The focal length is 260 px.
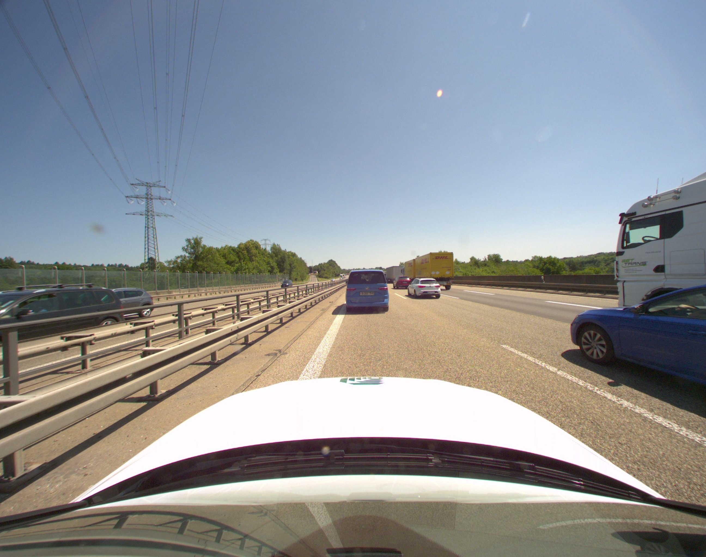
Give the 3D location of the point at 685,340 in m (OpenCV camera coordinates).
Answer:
(4.05, 0.78, 3.27)

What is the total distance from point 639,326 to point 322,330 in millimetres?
6462

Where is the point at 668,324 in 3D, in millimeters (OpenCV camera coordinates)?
(4071, 623, 3465)

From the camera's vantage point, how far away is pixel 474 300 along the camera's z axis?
1584cm

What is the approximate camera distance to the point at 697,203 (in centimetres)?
566

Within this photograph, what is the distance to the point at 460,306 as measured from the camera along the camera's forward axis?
12873 mm

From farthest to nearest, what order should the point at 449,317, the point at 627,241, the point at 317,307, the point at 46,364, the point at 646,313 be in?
the point at 317,307
the point at 449,317
the point at 627,241
the point at 46,364
the point at 646,313

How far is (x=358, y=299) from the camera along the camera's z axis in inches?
432

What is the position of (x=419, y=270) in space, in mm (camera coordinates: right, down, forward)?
(7809, -813, 33456)

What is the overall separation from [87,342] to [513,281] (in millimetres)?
30074

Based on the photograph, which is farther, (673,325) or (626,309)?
(626,309)

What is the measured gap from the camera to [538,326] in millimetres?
7757

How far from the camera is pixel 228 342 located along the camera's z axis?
4.44 m

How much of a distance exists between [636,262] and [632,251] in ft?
1.00

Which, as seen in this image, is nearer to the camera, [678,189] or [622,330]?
[622,330]

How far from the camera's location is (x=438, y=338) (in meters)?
6.45

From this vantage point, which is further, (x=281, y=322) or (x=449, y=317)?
(x=449, y=317)

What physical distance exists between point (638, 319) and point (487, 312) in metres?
7.01

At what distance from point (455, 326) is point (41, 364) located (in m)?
9.72

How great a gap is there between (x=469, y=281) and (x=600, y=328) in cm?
3473

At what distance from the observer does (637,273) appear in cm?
686

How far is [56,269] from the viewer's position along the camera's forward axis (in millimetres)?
21056

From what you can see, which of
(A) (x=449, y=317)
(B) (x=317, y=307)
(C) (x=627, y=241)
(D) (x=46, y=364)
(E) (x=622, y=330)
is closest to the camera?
(E) (x=622, y=330)
